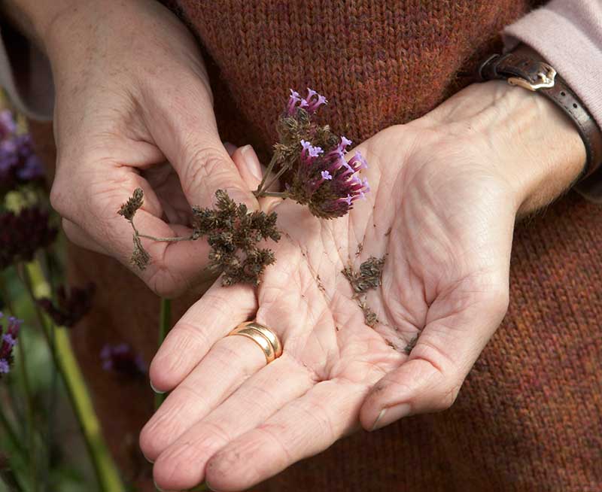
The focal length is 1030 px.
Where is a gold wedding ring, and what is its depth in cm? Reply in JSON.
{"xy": [260, 338], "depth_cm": 36.7}
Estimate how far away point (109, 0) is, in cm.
43.6
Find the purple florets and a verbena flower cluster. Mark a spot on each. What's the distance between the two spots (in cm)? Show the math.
Purple florets: at (329, 180), depth ≈ 37.9 cm
Verbena flower cluster: at (302, 183), depth ≈ 38.4 cm
Gap across the image ≈ 1.0 cm
Depth gap = 38.4 − 37.9 = 0.5 cm
Distance = √(gap across the image² + depth gap²) = √(1.0² + 0.5²) = 1.1 cm
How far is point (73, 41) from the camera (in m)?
0.431
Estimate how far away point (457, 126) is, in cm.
41.6
